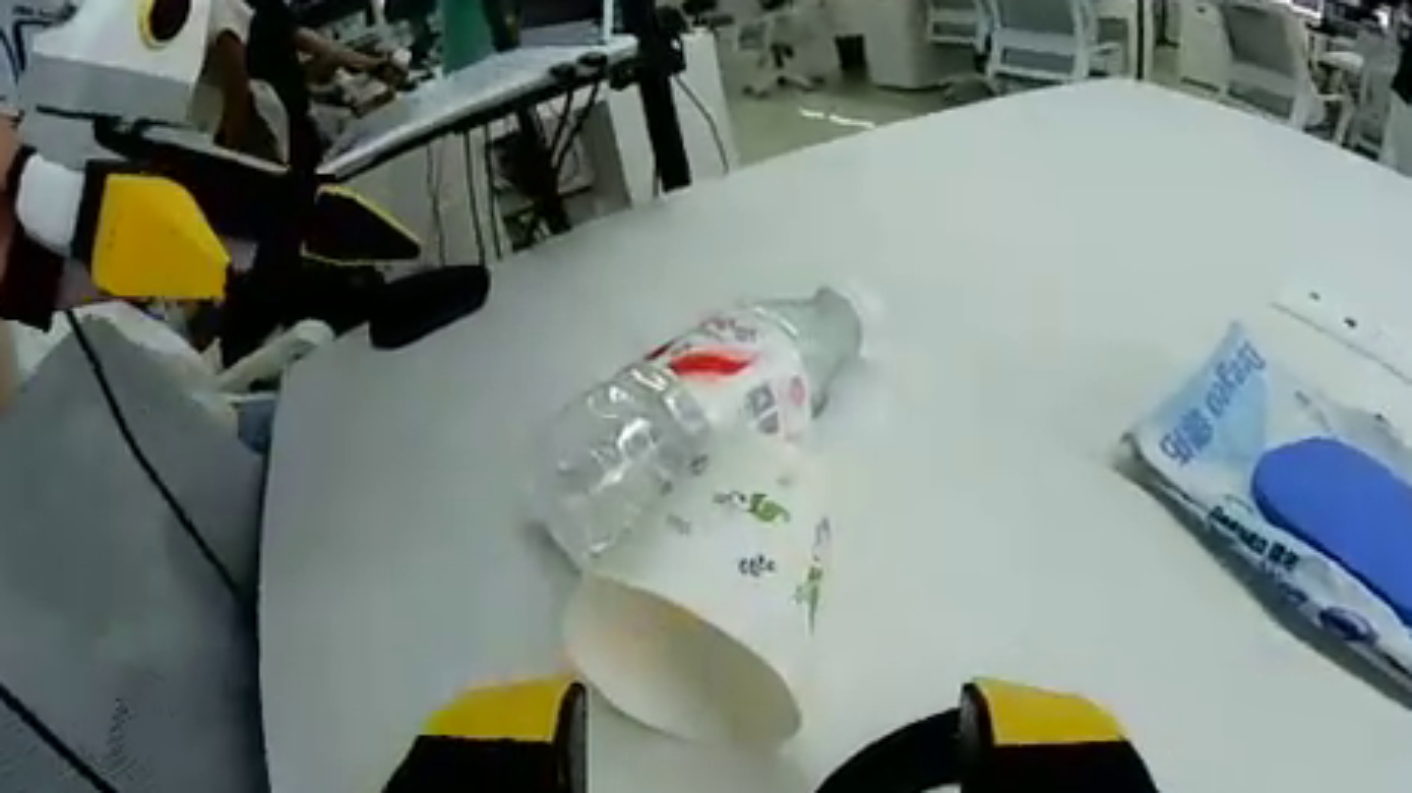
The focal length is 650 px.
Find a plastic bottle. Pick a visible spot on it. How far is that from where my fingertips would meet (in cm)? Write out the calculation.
Where the fingertips would meet: pixel (810, 662), depth ≈ 12.8 cm
Plastic bottle: pixel (757, 364), depth ≈ 24.0 cm
Ahead = object depth − fingertip depth = 24.0 − 12.8 = 11.2 cm
Right of the fingertips ≈ -1.1 cm
Down from the fingertips ≈ -6.9 cm
Total distance = √(ahead² + right² + down²) = √(11.2² + (-1.1)² + (-6.9)²) = 13.2 cm
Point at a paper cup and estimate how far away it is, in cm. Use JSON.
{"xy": [696, 614], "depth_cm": 13.6}
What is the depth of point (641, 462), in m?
0.218
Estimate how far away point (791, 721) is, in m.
0.153
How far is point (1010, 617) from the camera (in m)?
0.192
